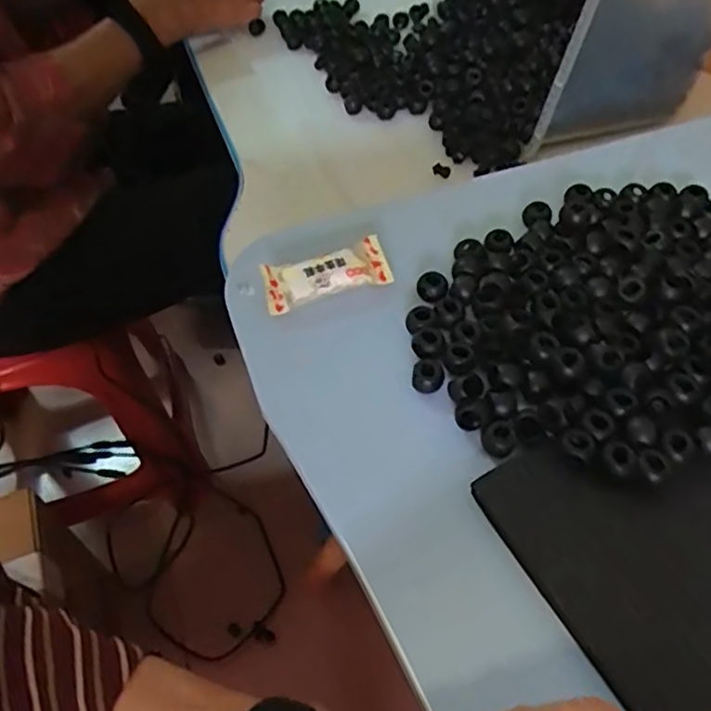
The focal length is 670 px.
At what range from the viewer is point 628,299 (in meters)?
0.37

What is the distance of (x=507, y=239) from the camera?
41.0cm

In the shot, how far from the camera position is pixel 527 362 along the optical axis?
1.163 feet

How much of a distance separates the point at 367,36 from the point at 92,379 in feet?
1.59

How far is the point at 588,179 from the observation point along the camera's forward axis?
441 millimetres

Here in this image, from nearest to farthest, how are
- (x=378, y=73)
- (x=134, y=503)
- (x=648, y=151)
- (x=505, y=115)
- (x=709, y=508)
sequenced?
(x=709, y=508) → (x=648, y=151) → (x=505, y=115) → (x=378, y=73) → (x=134, y=503)

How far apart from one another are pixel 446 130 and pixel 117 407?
537 millimetres

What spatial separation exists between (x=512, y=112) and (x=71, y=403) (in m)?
0.88

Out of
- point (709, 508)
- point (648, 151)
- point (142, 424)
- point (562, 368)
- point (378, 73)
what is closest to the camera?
point (709, 508)

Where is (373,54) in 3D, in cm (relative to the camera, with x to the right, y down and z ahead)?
(1.8, -29.4, 65.5)

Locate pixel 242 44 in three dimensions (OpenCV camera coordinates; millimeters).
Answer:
(-116, -319, 688)

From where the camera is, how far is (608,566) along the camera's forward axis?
0.956 ft

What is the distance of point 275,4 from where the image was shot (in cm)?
70.6

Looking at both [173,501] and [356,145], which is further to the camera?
[173,501]

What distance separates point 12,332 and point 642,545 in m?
0.59

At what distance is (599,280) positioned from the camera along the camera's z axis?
38.5 cm

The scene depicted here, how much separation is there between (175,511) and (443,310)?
0.76 metres

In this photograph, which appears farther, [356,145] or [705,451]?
[356,145]

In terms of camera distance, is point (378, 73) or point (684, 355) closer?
point (684, 355)

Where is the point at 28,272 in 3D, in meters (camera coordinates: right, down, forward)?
(-0.302, -0.077, 0.619)

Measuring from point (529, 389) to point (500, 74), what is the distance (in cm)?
37.9

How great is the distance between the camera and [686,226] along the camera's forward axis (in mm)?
412

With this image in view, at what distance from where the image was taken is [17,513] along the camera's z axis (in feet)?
2.66
